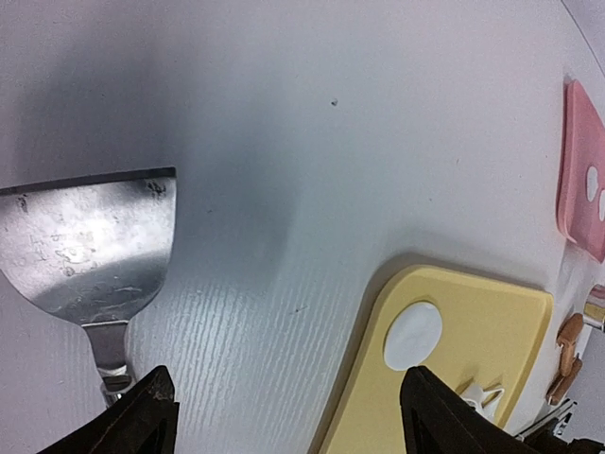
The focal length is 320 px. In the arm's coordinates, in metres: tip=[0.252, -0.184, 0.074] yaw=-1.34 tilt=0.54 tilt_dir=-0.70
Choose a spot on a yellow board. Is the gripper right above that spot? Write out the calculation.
Yellow board: at (496, 321)
Where the gripper would land: (232, 304)
Gap right in the image: about 0.248 m
Gap up in the image: about -0.069 m
Image right, in the arm's axes = (cos(yaw), sin(yaw)) = (cos(-1.34), sin(-1.34)) = (0.229, -0.973)
Image up, in the arm's axes = (-sin(yaw), cos(yaw)) = (0.973, 0.229)
Move = gap right * image right + gap up * image up = 0.248 * (0.229, -0.973) + (-0.069) * (0.973, 0.229) = (-0.010, -0.257) m
Goal = tip + move = (0.252, -0.184) + (-0.010, -0.257) = (0.242, -0.441) m
Distance to move = sqrt((-0.010)^2 + (-0.257)^2) = 0.257 m
Lined up (within 0.02 m)? 0.257 >= 0.02, so no
